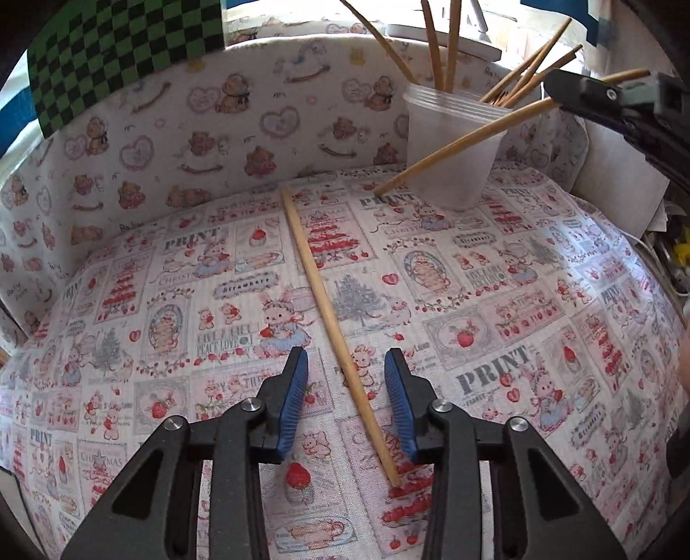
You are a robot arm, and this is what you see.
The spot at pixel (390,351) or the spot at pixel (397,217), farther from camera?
spot at pixel (397,217)
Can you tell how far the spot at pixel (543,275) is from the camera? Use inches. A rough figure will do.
7
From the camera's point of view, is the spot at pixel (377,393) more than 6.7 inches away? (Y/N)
N
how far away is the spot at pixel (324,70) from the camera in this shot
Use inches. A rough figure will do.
7
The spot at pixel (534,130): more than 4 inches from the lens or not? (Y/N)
Y
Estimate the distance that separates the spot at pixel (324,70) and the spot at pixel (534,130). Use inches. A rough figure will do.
13
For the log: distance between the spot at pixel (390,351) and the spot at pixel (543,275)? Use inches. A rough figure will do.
6
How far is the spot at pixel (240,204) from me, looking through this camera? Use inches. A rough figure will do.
9
